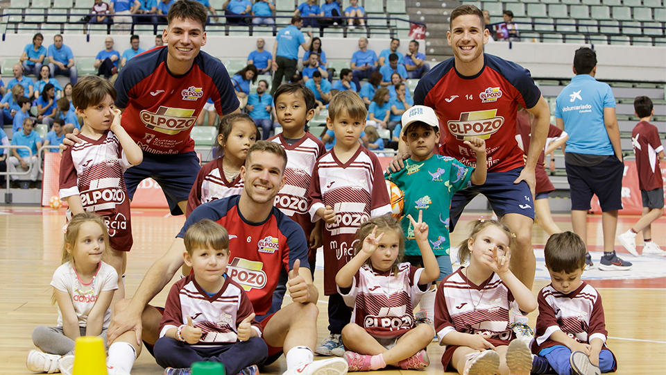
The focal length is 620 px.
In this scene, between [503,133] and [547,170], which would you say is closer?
[503,133]

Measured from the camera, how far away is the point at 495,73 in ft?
13.4

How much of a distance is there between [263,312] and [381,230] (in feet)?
2.53

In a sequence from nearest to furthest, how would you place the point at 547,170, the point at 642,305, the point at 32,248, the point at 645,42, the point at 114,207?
the point at 114,207 < the point at 642,305 < the point at 32,248 < the point at 547,170 < the point at 645,42

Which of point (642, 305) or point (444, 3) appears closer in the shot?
point (642, 305)

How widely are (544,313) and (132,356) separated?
7.18ft

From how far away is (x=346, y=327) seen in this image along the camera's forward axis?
11.0ft

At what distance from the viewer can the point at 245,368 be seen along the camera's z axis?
9.68 ft

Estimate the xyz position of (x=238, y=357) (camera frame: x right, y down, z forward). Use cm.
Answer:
(-44, 79, 290)

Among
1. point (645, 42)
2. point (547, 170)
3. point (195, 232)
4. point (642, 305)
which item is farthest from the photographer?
point (645, 42)

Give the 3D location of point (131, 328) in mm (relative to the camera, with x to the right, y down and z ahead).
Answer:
(-972, 681, 3002)

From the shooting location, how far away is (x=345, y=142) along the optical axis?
12.5ft

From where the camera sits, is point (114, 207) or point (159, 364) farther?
point (114, 207)

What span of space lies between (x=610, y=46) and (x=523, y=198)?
1480cm

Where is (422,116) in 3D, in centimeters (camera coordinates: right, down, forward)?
(55, -44, 382)

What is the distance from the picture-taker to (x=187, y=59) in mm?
4129

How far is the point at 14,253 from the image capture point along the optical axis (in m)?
6.84

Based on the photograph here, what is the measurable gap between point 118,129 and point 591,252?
610 cm

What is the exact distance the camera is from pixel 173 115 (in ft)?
14.3

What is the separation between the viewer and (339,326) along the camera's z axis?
3846 mm

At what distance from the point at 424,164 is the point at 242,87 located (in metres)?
9.75

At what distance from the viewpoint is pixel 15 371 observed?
3092mm

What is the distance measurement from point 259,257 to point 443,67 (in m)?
1.87
